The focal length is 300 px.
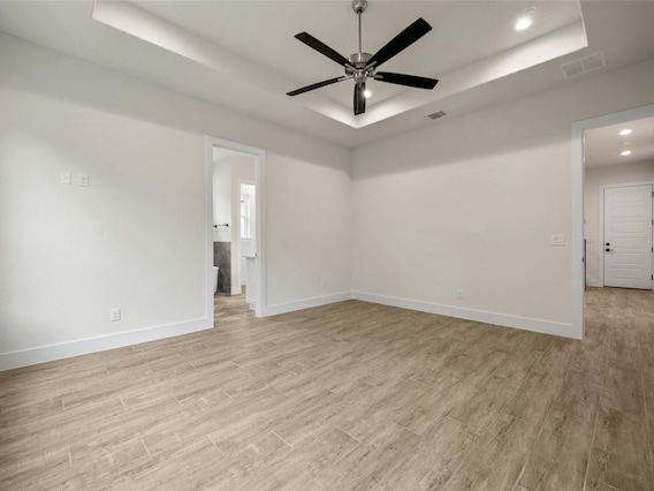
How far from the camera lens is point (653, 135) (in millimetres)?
5226

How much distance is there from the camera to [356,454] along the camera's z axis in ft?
5.26

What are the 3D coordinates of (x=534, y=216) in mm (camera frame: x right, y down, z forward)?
(2612, -367, 3799)

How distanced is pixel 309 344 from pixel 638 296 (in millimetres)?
6895

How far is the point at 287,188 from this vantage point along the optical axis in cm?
483

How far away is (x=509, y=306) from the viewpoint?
399 cm

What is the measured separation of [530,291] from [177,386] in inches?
160

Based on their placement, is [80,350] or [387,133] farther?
[387,133]

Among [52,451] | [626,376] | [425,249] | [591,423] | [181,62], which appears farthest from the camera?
[425,249]

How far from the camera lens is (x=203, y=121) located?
12.5 ft

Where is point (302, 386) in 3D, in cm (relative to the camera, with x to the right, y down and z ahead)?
(-20, 111, 236)

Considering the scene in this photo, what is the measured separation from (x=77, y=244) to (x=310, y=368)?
259 centimetres

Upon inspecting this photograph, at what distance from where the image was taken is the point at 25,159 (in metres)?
2.68

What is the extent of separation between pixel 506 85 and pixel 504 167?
3.31 ft

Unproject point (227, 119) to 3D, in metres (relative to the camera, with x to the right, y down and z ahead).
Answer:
(-1.36, -1.72, 4.05)

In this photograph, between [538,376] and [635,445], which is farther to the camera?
[538,376]

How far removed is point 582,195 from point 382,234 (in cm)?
278

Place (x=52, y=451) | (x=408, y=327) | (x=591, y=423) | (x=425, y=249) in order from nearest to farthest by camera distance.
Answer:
(x=52, y=451) → (x=591, y=423) → (x=408, y=327) → (x=425, y=249)

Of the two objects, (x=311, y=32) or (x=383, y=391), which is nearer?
(x=383, y=391)

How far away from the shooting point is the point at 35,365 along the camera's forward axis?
2.67 meters

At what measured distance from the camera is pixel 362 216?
5.79 m

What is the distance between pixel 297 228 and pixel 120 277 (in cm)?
258

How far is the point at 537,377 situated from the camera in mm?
2523
